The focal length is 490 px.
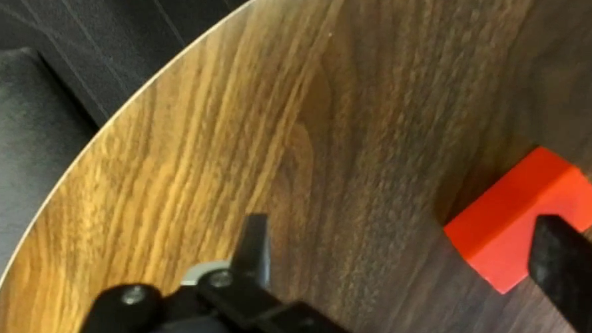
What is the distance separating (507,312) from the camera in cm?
25.9

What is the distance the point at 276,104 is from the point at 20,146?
89.0cm

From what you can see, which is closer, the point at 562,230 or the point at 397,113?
the point at 562,230

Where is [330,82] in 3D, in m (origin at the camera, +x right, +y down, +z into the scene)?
(0.015, -0.036, 0.214)

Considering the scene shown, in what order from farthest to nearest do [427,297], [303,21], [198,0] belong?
[198,0] > [427,297] > [303,21]

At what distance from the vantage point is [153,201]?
22.9 centimetres

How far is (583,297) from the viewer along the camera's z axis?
5.01 inches

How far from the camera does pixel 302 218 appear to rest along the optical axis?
0.23 metres

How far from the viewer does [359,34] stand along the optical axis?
8.19 inches

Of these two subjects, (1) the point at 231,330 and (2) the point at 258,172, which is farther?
(2) the point at 258,172

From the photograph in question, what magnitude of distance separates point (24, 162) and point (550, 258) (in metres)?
0.99

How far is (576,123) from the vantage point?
0.739 feet

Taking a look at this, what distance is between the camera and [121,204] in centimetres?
22.8

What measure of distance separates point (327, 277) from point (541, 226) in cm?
11.9

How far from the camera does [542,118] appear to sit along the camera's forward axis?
0.22 m

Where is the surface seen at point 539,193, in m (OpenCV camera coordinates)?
(0.103, 0.011, 0.204)

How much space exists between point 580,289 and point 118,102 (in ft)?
4.06

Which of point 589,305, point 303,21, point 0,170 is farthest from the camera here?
point 0,170

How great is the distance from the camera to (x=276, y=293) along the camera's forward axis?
0.813 ft

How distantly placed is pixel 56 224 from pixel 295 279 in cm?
11.7

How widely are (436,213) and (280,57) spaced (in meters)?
0.11

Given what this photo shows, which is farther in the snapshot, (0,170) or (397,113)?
(0,170)

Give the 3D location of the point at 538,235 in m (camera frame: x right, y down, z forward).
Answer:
(0.077, 0.022, 0.153)
